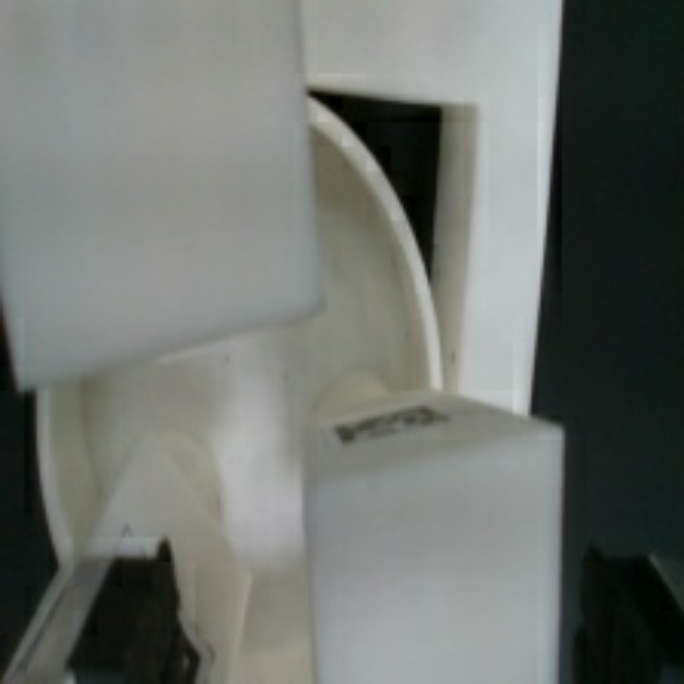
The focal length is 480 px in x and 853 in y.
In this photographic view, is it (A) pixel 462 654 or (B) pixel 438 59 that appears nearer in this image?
(A) pixel 462 654

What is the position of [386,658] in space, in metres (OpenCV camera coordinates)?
(0.005, 0.025, 0.067)

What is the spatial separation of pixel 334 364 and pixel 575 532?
0.100 meters

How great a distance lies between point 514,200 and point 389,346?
0.140ft

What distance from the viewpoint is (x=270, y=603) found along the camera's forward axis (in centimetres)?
15.0

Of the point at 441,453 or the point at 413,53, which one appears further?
the point at 413,53

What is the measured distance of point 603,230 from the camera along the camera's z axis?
0.162 meters

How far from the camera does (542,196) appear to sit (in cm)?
12.5

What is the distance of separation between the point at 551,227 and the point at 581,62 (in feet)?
0.099

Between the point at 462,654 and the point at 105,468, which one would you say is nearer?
the point at 462,654

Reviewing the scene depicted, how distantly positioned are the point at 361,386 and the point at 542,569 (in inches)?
3.18

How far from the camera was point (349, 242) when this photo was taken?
14.1 centimetres

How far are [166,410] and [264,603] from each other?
0.044 m

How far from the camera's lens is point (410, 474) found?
2.51 inches

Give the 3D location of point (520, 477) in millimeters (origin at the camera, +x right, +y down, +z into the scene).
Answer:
(24, 11, 66)

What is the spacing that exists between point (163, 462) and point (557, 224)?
0.127 metres

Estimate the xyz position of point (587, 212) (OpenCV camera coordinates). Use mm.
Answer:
(80, -23, 161)

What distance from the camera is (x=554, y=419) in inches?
6.68

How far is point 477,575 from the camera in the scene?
6.7 centimetres

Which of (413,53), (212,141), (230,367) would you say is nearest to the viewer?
(212,141)

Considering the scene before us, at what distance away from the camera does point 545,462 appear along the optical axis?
66 mm

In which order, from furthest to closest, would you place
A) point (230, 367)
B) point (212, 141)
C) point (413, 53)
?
1. point (230, 367)
2. point (413, 53)
3. point (212, 141)

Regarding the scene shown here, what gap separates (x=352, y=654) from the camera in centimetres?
6.6
